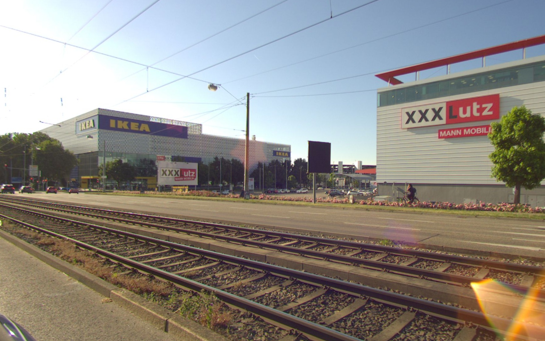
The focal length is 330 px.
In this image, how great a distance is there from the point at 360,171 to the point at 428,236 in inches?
2728

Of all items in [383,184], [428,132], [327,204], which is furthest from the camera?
[383,184]

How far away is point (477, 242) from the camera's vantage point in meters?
9.09

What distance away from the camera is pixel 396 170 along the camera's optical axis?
234ft

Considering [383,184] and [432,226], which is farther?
[383,184]

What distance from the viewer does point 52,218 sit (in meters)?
15.6

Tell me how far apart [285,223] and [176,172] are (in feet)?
167

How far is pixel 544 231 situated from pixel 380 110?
66.5 m

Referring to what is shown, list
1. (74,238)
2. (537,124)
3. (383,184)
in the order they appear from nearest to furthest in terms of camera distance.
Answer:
(74,238) < (537,124) < (383,184)

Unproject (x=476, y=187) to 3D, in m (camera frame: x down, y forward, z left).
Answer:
(3.07, 60.25, -38.50)

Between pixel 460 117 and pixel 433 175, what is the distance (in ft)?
39.4

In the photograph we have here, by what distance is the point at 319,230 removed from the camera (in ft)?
38.3

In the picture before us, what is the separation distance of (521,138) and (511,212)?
4.76 meters

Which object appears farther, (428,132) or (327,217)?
(428,132)

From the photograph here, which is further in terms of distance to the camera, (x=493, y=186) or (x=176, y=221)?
(x=493, y=186)

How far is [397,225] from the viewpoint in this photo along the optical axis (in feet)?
43.7

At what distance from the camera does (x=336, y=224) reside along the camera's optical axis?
13.5m

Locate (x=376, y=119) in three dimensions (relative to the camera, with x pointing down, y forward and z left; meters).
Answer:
(-11.35, 74.91, -24.18)

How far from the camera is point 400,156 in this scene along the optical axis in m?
70.7

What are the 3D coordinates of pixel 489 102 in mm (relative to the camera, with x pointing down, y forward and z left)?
(-12000, 58568, -39755)

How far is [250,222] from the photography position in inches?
560

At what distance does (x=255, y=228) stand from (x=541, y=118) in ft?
68.7

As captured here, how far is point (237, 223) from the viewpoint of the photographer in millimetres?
13106
